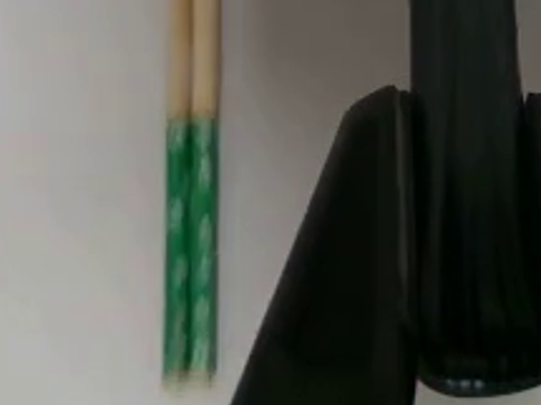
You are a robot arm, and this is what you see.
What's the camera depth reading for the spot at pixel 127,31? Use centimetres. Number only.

24.7

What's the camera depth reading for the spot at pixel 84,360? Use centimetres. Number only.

25.9

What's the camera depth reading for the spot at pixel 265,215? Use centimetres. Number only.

23.9

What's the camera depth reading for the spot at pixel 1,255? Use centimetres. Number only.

25.9

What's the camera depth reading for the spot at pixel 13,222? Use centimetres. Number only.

25.7

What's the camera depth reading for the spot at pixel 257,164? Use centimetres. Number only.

23.8

